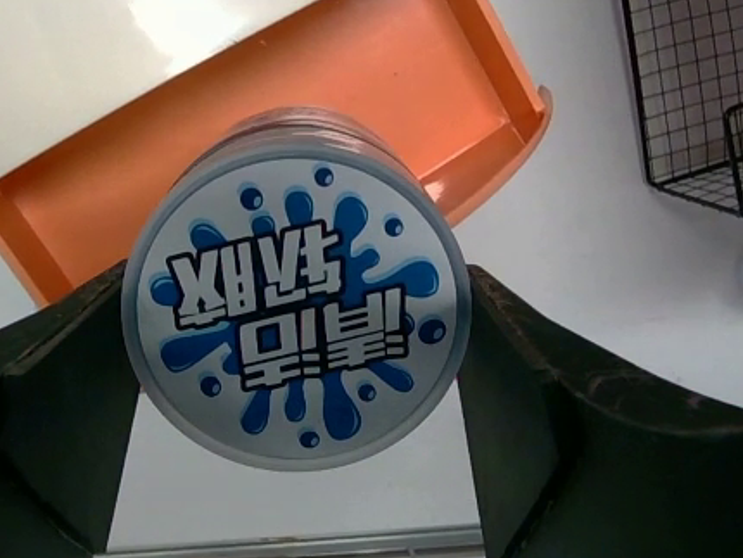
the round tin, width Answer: 6.3 cm
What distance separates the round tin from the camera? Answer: 12.0 cm
